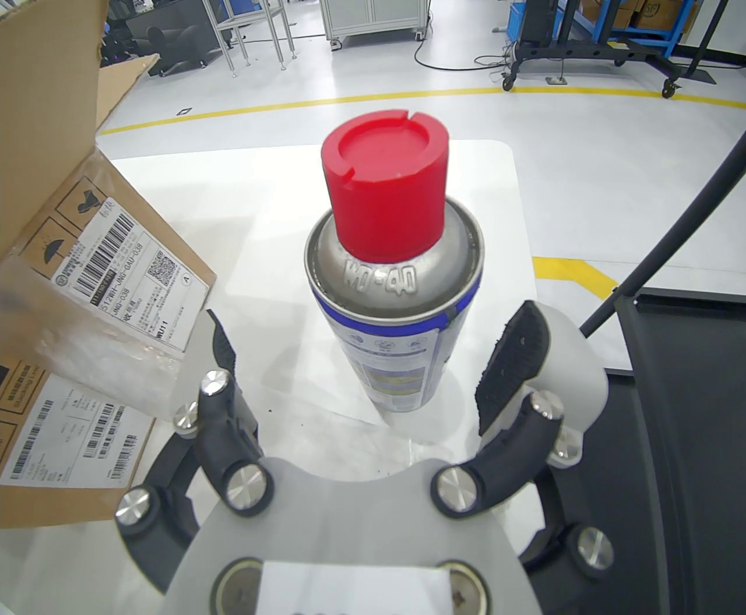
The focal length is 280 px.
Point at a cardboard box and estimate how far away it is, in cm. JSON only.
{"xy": [97, 274], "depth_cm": 18.6}
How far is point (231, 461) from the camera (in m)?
0.066
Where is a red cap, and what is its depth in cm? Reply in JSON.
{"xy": [384, 163], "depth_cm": 6.5}
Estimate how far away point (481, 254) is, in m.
0.084
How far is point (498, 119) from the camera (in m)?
1.453
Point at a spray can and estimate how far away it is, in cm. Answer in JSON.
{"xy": [394, 259], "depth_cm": 7.8}
